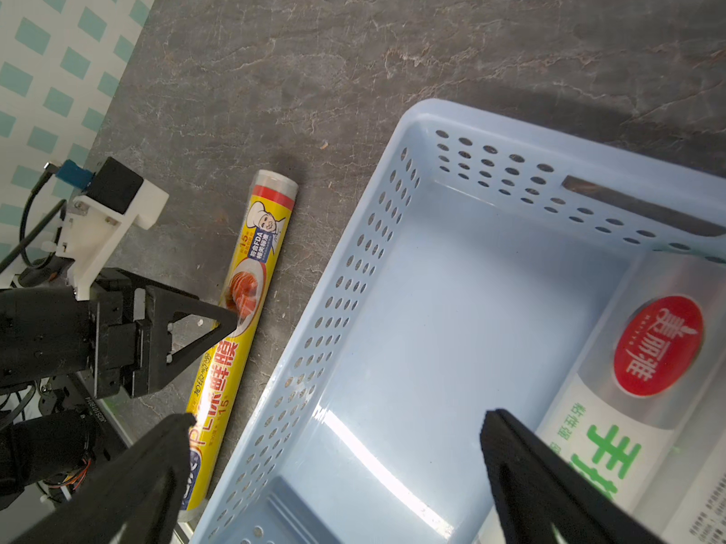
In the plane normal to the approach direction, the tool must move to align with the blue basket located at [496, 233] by 12.3 centimetres to the right and 0.4 centimetres up.
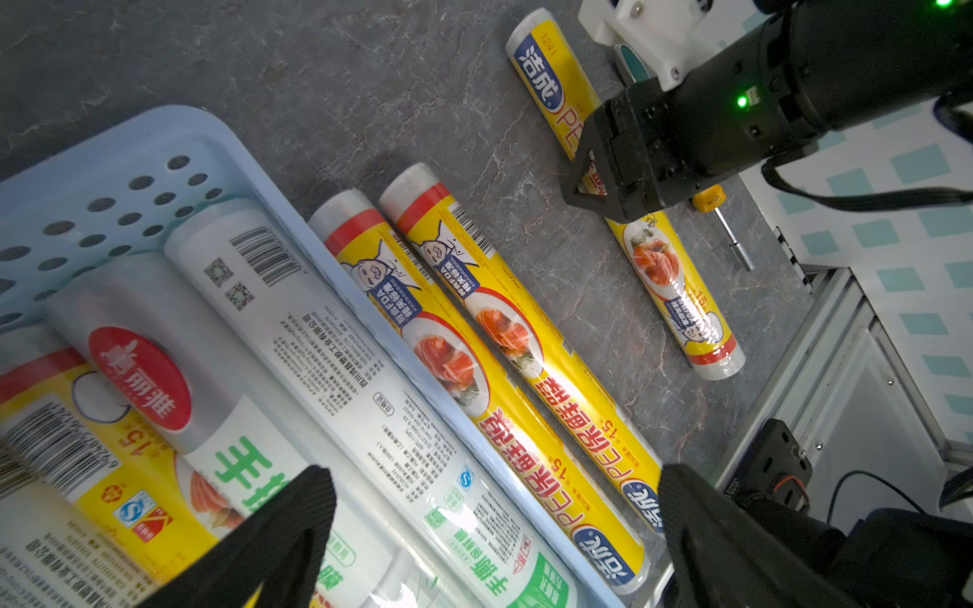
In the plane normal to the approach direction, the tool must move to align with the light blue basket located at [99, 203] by 14.5 centimetres to the left and 5.9 centimetres up.
